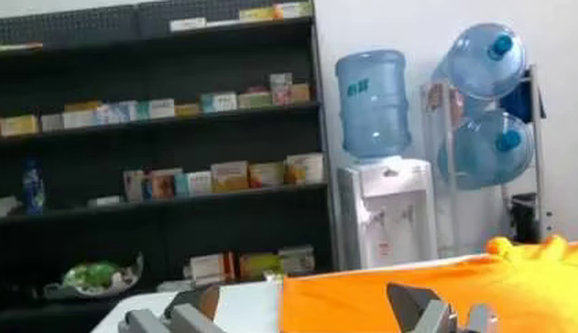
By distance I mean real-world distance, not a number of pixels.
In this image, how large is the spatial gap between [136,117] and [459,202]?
1457 millimetres

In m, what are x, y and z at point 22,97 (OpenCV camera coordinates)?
(-1.120, -0.286, 1.887)

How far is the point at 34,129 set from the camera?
5.777 feet

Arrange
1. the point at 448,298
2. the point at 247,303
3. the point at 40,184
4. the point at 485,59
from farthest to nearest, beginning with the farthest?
1. the point at 40,184
2. the point at 485,59
3. the point at 247,303
4. the point at 448,298

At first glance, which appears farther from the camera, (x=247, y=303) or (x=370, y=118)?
(x=370, y=118)

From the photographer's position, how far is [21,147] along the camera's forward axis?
1.90m

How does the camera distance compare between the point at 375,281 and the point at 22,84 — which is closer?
the point at 375,281

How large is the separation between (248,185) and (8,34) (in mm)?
1174

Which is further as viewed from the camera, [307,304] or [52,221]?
[52,221]

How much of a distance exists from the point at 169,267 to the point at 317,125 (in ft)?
2.96

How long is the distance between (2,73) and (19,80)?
77 mm

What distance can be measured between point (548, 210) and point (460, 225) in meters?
0.42

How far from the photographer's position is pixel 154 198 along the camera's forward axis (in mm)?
1759

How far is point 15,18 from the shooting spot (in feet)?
6.11

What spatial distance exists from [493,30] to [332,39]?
2.135ft

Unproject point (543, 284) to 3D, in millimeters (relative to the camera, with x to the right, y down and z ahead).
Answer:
(313, 145, 546)

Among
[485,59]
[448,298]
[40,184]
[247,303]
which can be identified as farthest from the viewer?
[40,184]

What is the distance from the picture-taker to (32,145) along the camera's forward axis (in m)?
1.90

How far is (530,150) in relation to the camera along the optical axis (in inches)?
66.62

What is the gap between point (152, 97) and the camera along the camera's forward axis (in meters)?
1.91

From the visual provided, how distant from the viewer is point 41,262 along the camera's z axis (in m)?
1.95

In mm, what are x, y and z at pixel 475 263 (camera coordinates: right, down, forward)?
(273, 142, 651)

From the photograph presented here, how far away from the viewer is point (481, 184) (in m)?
1.74
